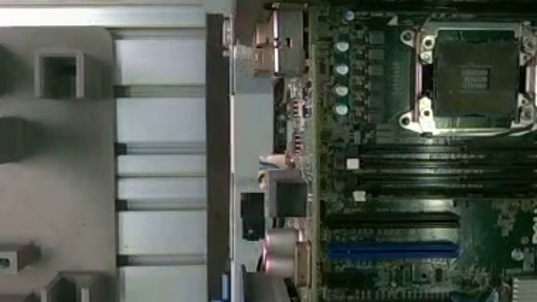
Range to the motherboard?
Close to 37.6 centimetres.
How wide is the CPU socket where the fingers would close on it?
8.1 centimetres
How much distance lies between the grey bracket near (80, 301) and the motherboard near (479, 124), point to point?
29.6 centimetres
